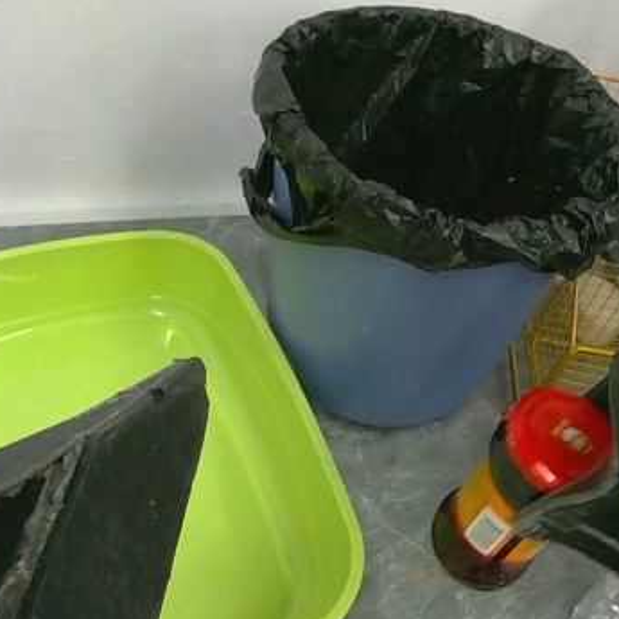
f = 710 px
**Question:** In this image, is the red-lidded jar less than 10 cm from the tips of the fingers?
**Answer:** Nope

